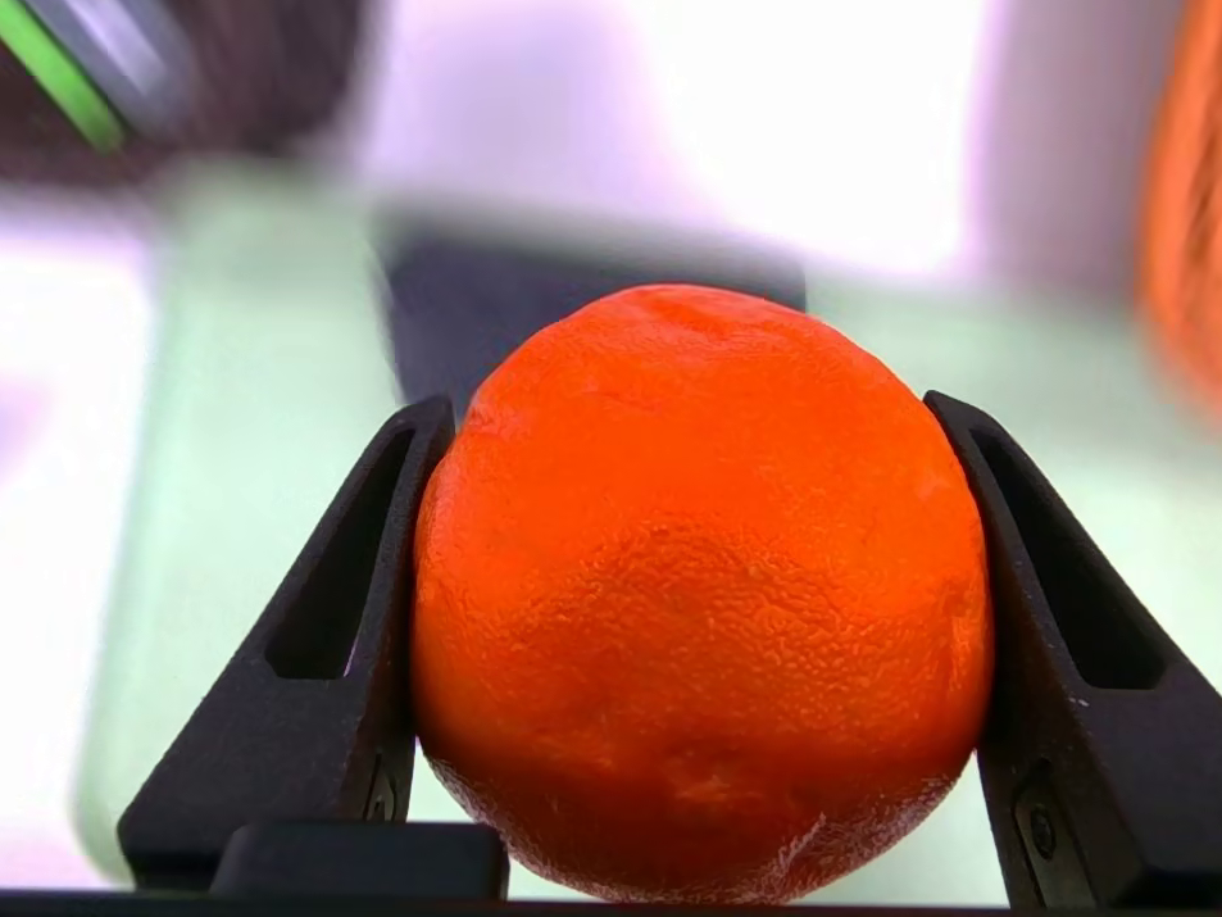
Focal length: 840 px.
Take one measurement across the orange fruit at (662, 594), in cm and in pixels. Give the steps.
Actual size ≈ 6.0 cm
Opposite edges: (416, 594), (986, 594)
Apparent size = 986 - 416 = 570 px
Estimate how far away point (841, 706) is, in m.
0.076
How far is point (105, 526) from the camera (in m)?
0.333
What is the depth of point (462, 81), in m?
0.296
